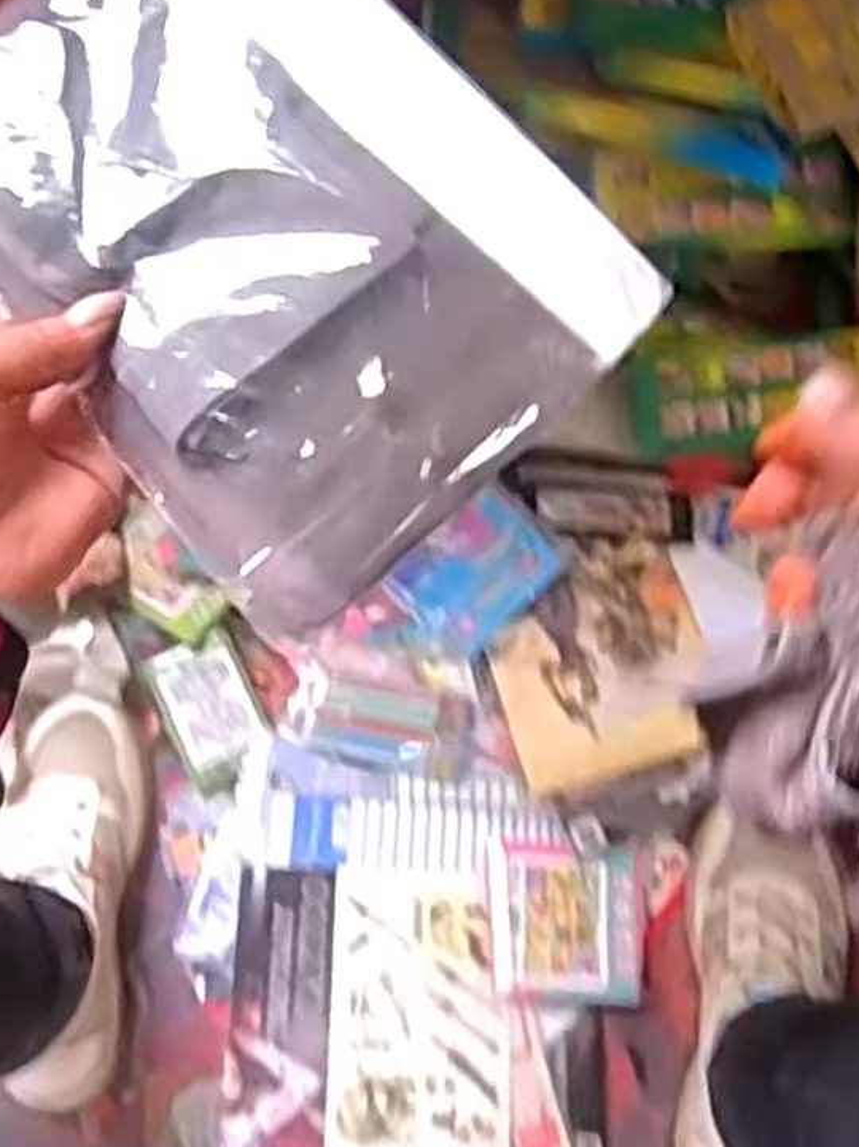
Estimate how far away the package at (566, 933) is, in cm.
72.1
